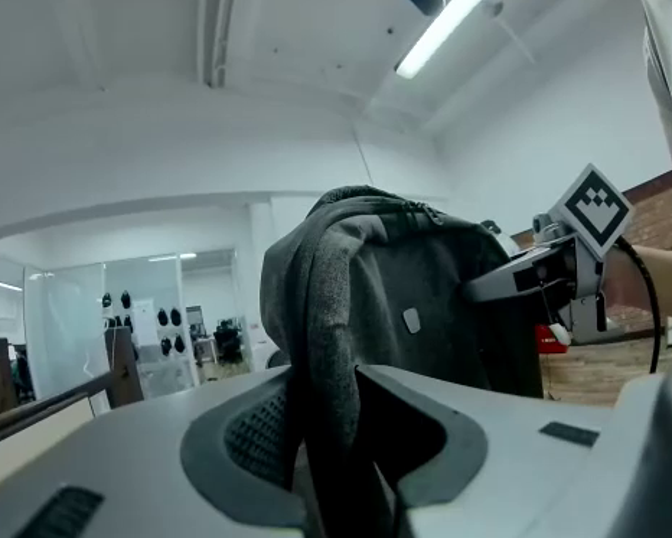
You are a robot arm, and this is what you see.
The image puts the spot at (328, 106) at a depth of 6.7 ft.
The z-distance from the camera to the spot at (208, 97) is 5.0 ft.
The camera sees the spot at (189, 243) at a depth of 9.8 ft.
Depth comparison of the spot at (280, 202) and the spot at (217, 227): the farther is the spot at (217, 227).
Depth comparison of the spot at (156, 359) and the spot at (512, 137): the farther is the spot at (156, 359).
